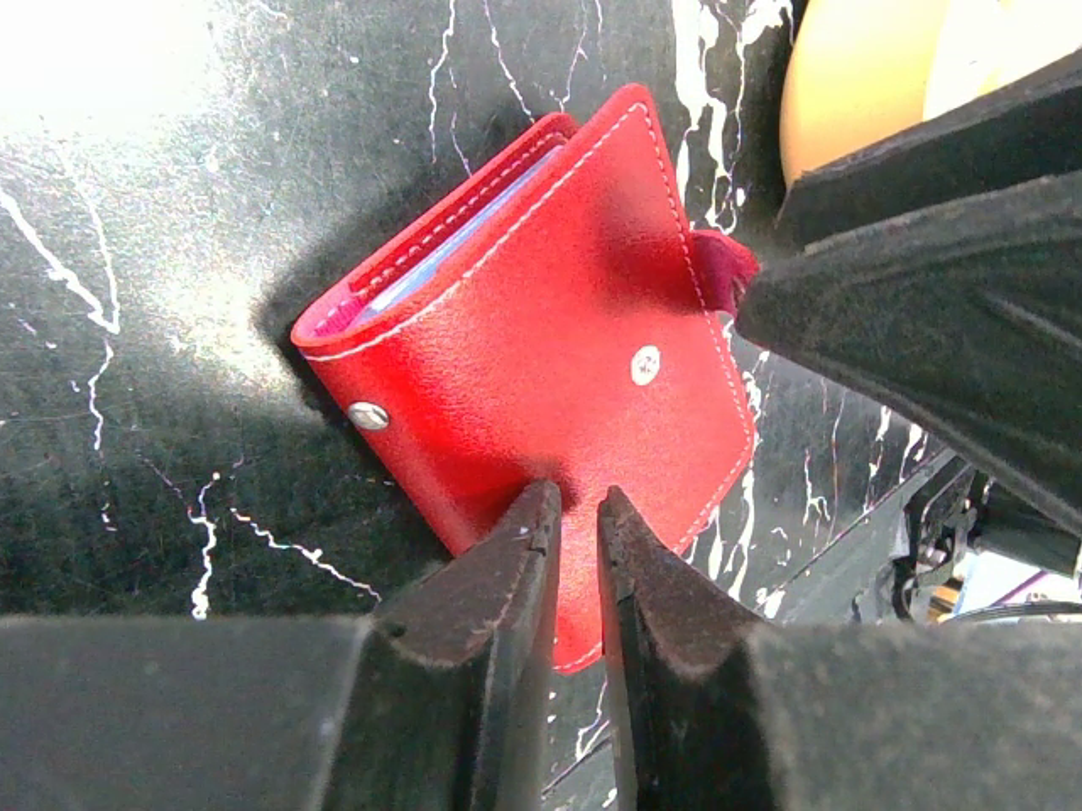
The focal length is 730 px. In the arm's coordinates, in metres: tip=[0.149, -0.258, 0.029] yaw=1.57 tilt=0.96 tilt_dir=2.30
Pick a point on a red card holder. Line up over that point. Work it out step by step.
Red card holder: at (541, 370)
Spot straight below the gripper: (566, 496)
Offset right in the image: about -0.009 m
Offset up in the image: about 0.028 m
Image right, in the arm's axes = (cos(yaw), sin(yaw)) = (cos(1.57), sin(1.57)) = (0.001, 1.000)
Image up, in the arm's axes = (-sin(yaw), cos(yaw)) = (-1.000, 0.001)
Move = offset right * image right + offset up * image up = -0.009 * (0.001, 1.000) + 0.028 * (-1.000, 0.001) = (-0.028, -0.009) m
New position = tip + move = (0.149, -0.258) + (-0.028, -0.009) = (0.121, -0.267) m
Distance to move = sqrt((-0.028)^2 + (-0.009)^2) = 0.029 m
Lined up already (within 0.02 m)? 0.029 >= 0.02, so no
